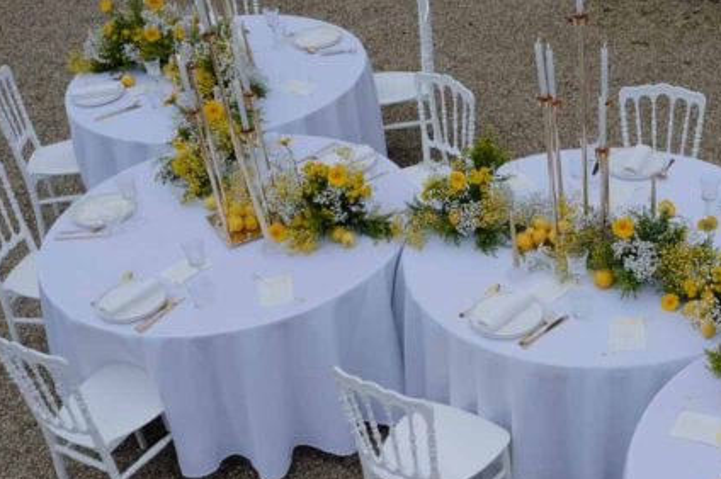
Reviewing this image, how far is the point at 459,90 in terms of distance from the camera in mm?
6249

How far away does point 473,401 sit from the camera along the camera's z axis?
4535mm

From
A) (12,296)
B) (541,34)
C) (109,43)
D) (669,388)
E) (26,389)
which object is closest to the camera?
(669,388)

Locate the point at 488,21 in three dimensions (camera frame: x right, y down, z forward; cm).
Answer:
(115, -191, 928)

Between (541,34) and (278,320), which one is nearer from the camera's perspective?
(278,320)

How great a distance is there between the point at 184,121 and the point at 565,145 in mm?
2511

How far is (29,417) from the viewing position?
567 cm

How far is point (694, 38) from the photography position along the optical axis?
8503mm

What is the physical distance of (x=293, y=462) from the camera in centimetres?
511

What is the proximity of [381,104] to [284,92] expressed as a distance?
0.96 meters

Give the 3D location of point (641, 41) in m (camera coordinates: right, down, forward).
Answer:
(2.34, -1.66, 8.53)

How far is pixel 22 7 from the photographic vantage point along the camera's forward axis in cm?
1092

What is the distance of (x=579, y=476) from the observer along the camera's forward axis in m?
4.29

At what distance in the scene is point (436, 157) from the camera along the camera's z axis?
7.50 metres

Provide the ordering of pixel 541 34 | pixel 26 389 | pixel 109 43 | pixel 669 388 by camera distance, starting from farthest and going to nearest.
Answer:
pixel 541 34, pixel 109 43, pixel 26 389, pixel 669 388

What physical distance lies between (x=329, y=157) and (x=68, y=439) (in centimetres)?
206

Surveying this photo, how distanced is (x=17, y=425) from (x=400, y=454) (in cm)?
233

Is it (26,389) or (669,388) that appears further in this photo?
(26,389)

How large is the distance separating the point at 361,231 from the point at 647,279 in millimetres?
1465

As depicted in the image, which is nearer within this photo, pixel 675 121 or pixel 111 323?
pixel 111 323

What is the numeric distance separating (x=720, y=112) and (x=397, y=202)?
3.24m

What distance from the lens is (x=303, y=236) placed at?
503 cm

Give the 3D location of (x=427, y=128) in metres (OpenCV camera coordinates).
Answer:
(0.50, -0.79, 7.58)
